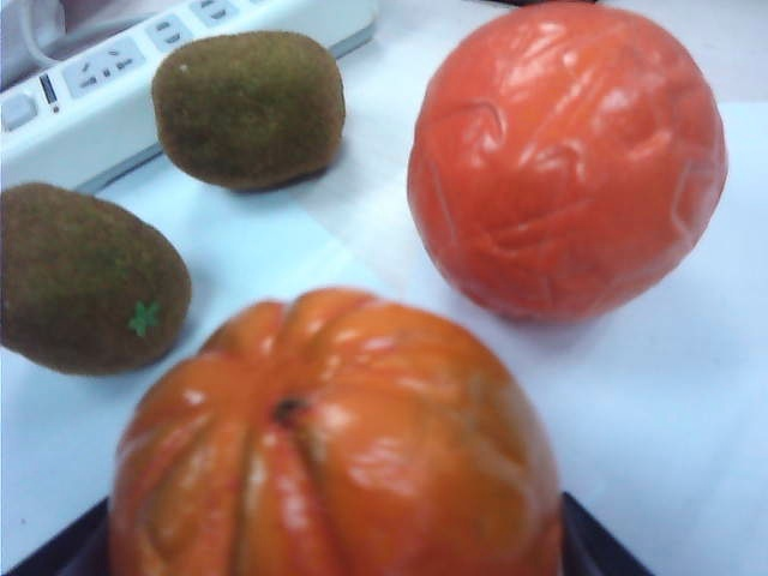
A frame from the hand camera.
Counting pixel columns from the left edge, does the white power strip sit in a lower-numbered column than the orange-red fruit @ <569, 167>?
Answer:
yes
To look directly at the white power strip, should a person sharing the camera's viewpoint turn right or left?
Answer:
left
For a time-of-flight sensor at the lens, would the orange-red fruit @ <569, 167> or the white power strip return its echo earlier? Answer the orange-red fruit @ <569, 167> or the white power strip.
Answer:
the orange-red fruit
